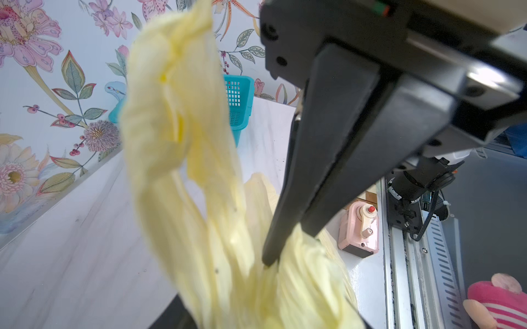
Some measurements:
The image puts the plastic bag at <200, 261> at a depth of 7 cm.
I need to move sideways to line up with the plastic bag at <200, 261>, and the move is 2 cm left.
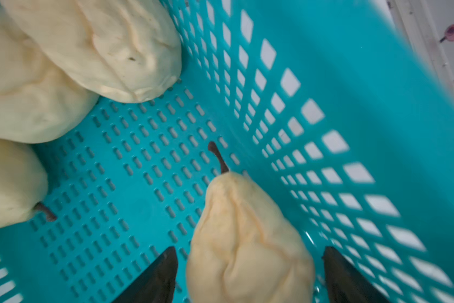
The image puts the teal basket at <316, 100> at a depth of 5 cm.
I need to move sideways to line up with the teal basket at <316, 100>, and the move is 2 cm right.
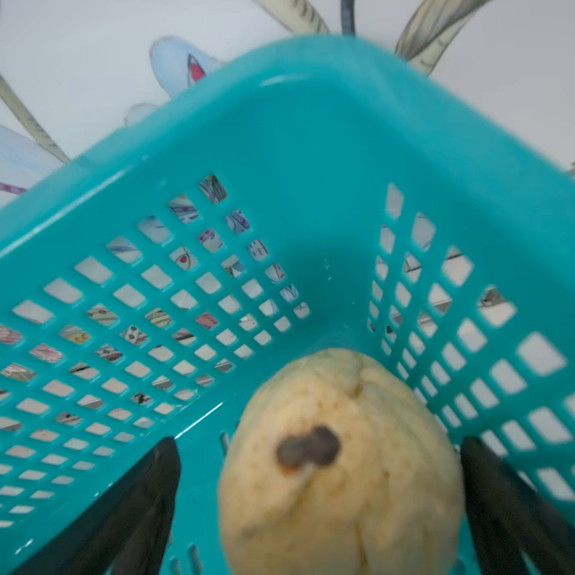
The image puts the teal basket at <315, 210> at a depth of 11 cm.
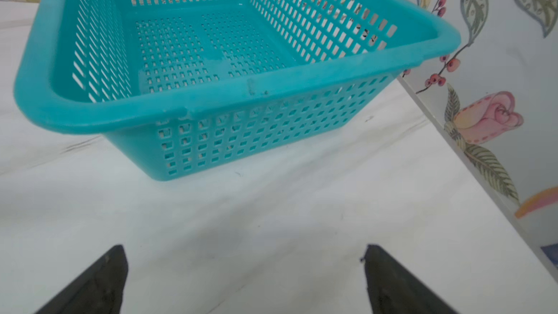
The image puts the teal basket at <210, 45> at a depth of 32 cm.
